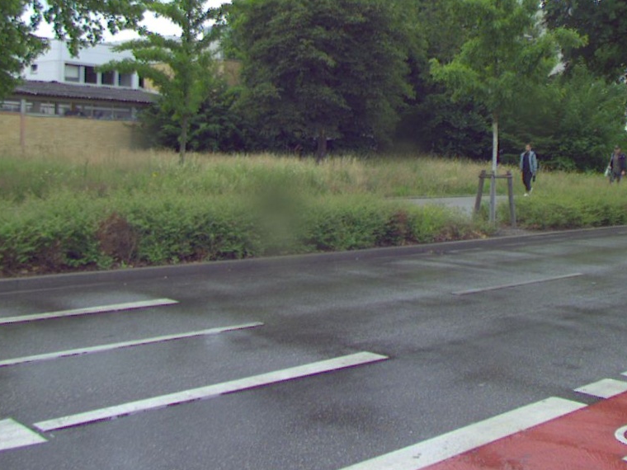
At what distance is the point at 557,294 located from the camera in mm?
9617

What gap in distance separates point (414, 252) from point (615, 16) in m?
35.9

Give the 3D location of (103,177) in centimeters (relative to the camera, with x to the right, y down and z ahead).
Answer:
(-480, -125, 1845)

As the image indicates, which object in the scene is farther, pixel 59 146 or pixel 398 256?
pixel 59 146

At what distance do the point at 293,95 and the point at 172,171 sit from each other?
9640 millimetres

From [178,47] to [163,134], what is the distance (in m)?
10.9

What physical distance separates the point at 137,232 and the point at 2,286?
6.80ft

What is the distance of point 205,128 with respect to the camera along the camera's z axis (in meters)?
34.1

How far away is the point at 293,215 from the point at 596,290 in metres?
4.46

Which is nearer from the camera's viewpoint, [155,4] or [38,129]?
[155,4]

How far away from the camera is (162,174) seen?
20.1 meters

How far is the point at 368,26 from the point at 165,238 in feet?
64.6

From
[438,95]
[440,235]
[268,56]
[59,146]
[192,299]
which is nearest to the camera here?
[192,299]

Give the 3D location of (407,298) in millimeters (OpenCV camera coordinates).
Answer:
(1020, 657, 9114)

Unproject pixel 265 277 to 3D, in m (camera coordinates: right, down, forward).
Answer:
(-0.65, 0.53, 10.85)

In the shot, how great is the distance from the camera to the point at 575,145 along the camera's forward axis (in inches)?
1463

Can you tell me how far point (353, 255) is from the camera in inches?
506

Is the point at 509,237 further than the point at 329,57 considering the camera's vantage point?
No

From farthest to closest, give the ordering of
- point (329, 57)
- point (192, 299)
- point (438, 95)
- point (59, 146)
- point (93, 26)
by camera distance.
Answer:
point (438, 95), point (59, 146), point (329, 57), point (93, 26), point (192, 299)

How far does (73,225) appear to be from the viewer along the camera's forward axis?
32.9ft

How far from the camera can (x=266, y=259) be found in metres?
11.6

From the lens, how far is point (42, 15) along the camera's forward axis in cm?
1977

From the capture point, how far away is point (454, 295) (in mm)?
9340
